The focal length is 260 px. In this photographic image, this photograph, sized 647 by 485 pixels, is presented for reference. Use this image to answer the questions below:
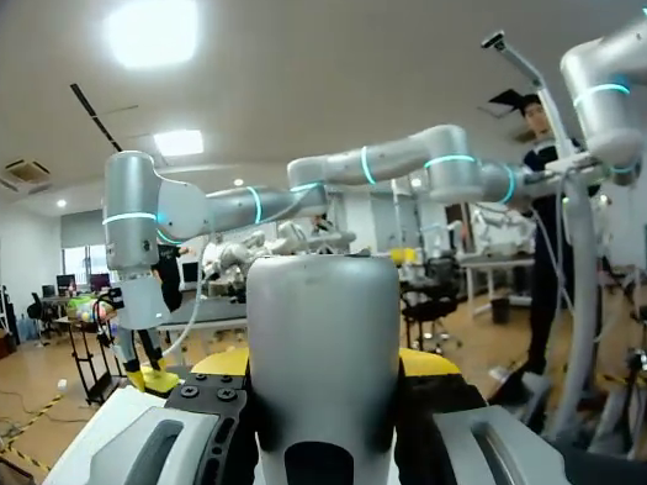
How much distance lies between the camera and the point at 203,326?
1.35m

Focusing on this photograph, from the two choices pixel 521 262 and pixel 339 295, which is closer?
pixel 339 295

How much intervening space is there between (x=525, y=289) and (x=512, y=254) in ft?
1.81

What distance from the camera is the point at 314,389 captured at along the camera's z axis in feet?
0.22

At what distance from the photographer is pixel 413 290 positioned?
1997mm

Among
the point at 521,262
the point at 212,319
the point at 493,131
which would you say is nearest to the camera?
the point at 212,319

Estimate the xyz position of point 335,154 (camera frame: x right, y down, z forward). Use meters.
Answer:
(0.032, -0.235, 0.675)

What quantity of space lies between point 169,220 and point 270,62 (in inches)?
79.42

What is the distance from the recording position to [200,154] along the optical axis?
3.24 m

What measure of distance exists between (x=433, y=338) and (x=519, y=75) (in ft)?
9.95

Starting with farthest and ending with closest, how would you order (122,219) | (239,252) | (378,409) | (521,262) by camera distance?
(521,262) → (239,252) → (122,219) → (378,409)

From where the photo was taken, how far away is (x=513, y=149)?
3.68m

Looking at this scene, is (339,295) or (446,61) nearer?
(339,295)

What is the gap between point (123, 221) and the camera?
309 millimetres

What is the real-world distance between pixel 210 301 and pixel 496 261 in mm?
3197

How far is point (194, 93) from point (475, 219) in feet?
12.41

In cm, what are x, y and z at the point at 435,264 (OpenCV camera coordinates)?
(132.4, 26.7, 288.7)

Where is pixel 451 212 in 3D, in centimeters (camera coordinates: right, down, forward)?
(289.8, -66.4, 539.3)

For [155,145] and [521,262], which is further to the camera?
[155,145]

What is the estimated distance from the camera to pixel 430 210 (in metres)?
5.17

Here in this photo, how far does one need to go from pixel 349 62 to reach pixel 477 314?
3344 millimetres

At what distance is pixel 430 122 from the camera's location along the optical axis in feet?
10.03

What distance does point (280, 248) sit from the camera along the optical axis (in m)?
1.58
